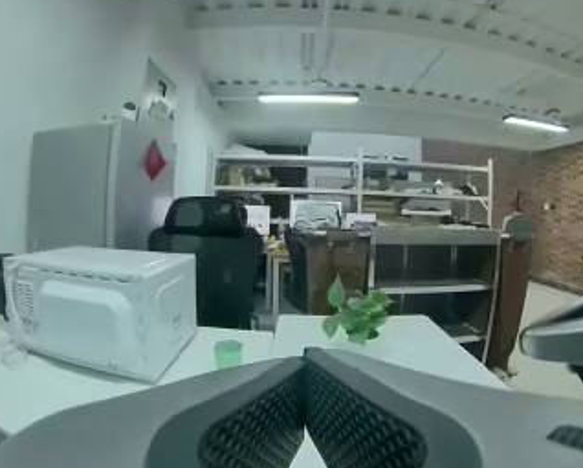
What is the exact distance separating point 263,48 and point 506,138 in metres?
4.294

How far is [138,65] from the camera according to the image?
4.911 feet

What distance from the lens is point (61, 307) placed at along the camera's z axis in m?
0.516

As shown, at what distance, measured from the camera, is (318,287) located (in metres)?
1.343

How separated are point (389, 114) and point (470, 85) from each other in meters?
1.296

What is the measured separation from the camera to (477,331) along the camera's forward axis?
140.5 cm

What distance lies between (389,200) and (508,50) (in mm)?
2233

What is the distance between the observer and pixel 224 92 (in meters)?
3.533

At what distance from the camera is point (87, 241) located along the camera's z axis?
100.0 cm

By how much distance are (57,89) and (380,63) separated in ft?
10.047

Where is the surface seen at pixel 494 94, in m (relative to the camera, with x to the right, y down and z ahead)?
(2.817, -1.925, 3.057)

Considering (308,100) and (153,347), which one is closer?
(153,347)

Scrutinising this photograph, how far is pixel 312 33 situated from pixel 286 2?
1.645 ft

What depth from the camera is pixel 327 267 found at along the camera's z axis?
52.00 inches

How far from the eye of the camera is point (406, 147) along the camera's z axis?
15.374 ft

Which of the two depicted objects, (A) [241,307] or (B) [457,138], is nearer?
(A) [241,307]

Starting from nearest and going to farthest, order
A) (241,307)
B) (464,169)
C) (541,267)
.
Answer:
(241,307) < (464,169) < (541,267)

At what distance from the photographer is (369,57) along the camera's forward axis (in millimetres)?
2694

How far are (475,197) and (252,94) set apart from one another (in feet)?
11.271

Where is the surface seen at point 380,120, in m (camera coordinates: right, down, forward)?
(1.379, -1.766, 3.982)

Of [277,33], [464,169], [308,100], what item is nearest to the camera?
[277,33]

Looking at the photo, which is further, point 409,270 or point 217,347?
point 409,270

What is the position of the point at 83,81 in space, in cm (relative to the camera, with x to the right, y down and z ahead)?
(-120.6, -86.0, 125.6)
